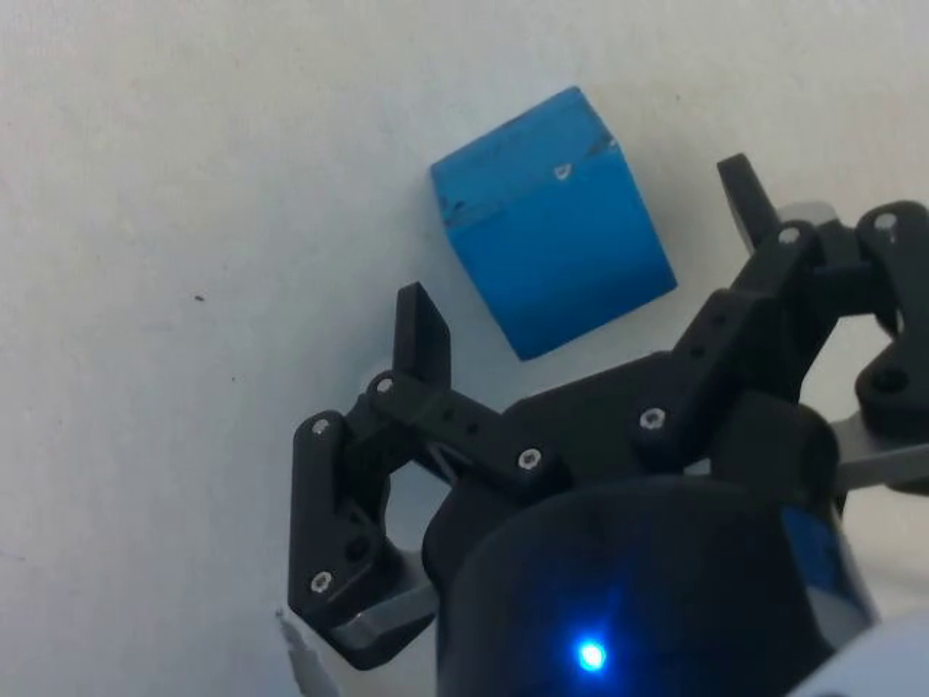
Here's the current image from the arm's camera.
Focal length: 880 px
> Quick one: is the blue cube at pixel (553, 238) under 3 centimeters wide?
no
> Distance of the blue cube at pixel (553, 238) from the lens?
roughly 23.5 centimeters
